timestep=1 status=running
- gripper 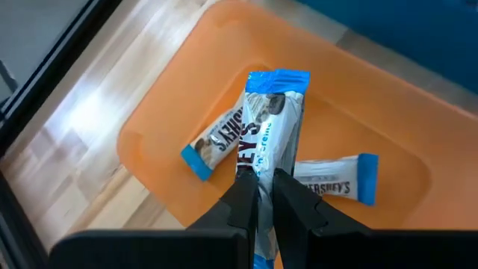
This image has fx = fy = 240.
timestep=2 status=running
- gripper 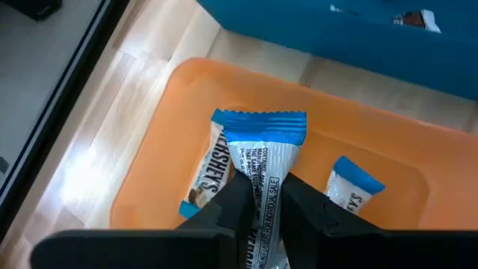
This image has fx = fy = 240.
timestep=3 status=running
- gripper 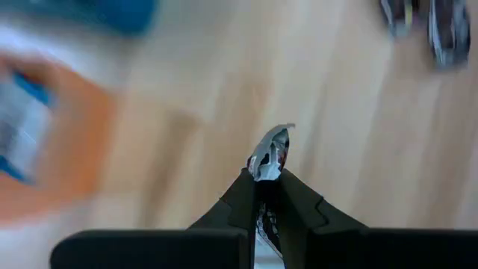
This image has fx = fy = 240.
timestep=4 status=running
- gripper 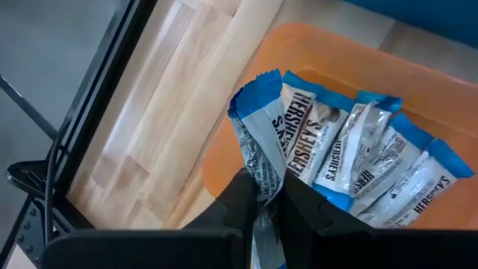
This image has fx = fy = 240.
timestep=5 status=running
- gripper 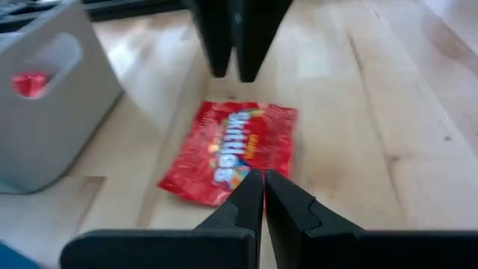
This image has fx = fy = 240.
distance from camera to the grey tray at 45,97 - 15.0cm
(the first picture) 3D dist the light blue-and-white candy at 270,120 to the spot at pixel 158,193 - 15.5cm
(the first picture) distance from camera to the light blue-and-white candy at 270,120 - 10.3cm
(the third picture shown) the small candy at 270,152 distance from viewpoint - 10.2cm
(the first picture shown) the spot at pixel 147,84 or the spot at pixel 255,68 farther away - The spot at pixel 147,84
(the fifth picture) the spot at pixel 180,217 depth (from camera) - 13.3cm
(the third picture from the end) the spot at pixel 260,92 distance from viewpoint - 21.5cm
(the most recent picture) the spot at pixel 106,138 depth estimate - 18.7cm
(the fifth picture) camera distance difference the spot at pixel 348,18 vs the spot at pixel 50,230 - 11.0cm
